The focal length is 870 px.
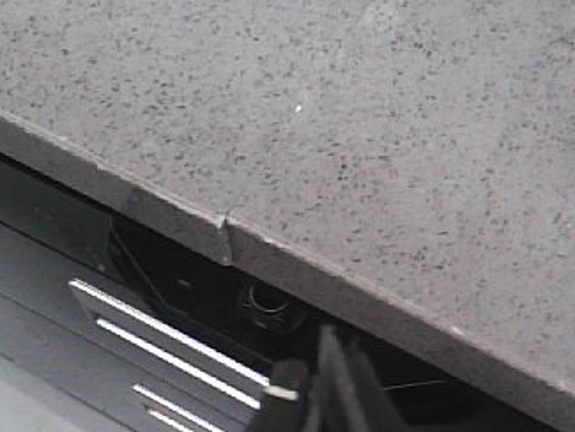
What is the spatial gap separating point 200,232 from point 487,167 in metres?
0.12

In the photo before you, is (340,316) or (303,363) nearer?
(303,363)

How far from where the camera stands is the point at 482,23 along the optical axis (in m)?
0.38

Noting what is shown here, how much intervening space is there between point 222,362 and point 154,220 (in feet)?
0.74

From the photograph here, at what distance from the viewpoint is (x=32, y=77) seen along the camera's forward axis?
36.8cm

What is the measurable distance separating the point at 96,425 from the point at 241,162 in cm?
84.5

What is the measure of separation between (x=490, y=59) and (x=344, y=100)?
6.7 centimetres

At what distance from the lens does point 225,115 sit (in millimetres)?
358

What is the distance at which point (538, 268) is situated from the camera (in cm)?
32.4

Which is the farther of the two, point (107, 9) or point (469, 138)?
point (107, 9)

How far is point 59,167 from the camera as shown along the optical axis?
37.1 cm

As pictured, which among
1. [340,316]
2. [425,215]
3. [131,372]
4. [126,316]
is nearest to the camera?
[425,215]

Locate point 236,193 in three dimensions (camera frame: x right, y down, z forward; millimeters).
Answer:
(-20, -9, 340)

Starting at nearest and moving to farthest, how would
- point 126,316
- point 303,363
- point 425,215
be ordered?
point 303,363
point 425,215
point 126,316

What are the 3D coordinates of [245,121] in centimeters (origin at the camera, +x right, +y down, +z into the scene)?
(-1.7, -3.9, 35.6)

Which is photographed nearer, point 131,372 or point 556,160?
point 556,160

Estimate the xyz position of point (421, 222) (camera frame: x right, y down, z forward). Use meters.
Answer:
(0.052, 0.002, 0.334)

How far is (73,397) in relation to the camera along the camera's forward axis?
1125 millimetres

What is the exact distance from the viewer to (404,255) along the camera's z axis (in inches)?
12.87

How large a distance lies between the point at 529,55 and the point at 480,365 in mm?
137

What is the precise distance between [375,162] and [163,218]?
90 mm

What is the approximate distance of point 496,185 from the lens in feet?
1.12

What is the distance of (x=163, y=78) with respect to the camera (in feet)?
1.20
